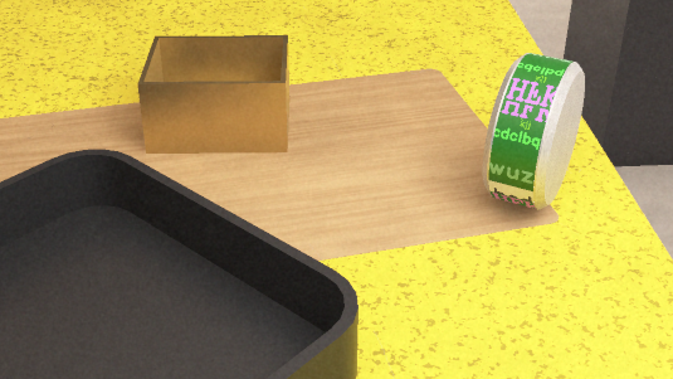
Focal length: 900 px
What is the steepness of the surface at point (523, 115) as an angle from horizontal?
roughly 51 degrees

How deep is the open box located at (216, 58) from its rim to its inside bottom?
roughly 4.6cm

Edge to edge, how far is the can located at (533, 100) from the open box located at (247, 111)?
roughly 13.1cm

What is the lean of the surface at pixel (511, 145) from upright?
roughly 16 degrees

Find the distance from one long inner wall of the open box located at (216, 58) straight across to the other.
roughly 6.5cm

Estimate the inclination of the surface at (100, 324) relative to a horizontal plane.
roughly 0 degrees

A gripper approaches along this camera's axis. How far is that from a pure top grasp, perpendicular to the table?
roughly 56 degrees

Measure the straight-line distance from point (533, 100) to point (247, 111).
roughly 17.9cm

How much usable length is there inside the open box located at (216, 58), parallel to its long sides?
roughly 8.4cm

